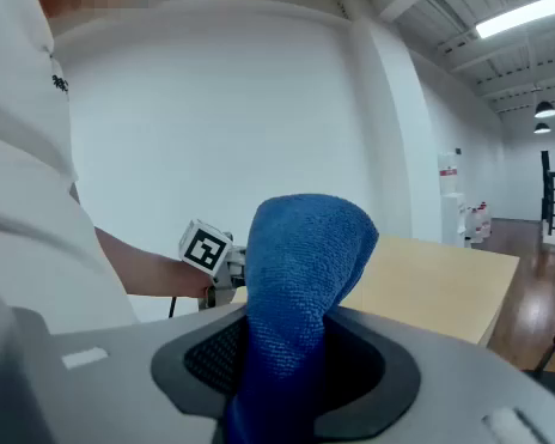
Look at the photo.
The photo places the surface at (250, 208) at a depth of 1.05 metres.
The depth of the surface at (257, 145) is 1.03 metres.
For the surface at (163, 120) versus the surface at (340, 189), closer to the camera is the surface at (163, 120).
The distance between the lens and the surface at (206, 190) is 0.97 metres.
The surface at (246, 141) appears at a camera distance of 1.01 metres.
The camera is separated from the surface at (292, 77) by 1.05 metres.
